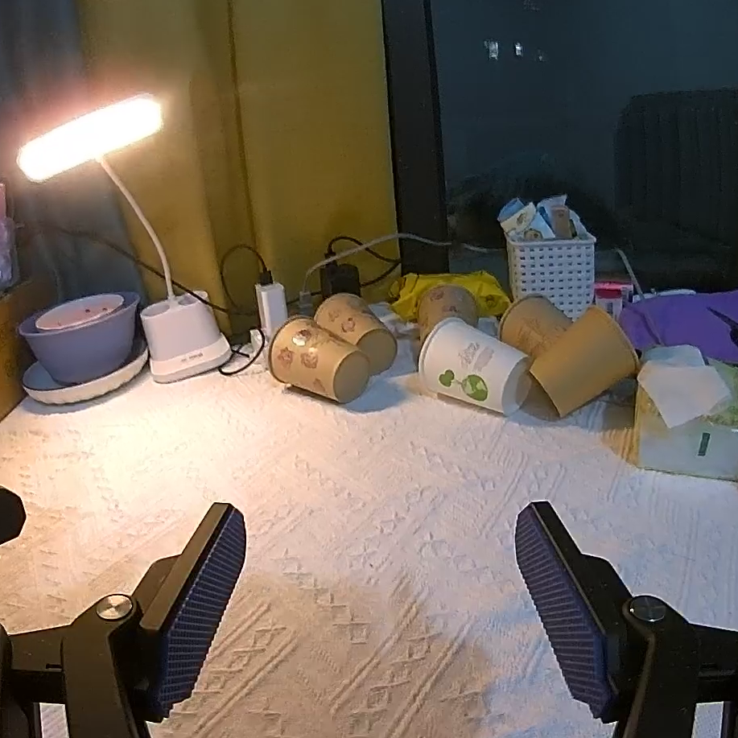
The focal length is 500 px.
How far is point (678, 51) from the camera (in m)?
0.595
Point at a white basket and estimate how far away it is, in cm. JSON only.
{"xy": [554, 270], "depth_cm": 52.1}
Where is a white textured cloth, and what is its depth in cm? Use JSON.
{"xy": [380, 728], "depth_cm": 18.1}
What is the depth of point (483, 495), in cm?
32.5
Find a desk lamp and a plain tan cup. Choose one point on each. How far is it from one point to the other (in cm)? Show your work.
Desk lamp: pixel (183, 336), depth ≈ 57.3 cm
Plain tan cup: pixel (308, 357), depth ≈ 45.1 cm
Difference across the image ≈ 17.8 cm
Depth difference = 57.3 - 45.1 = 12.2 cm
Total distance = sqrt(difference across the image^2 + depth difference^2) = sqrt(17.8^2 + 12.2^2) = 21.6 cm
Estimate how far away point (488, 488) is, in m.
0.330
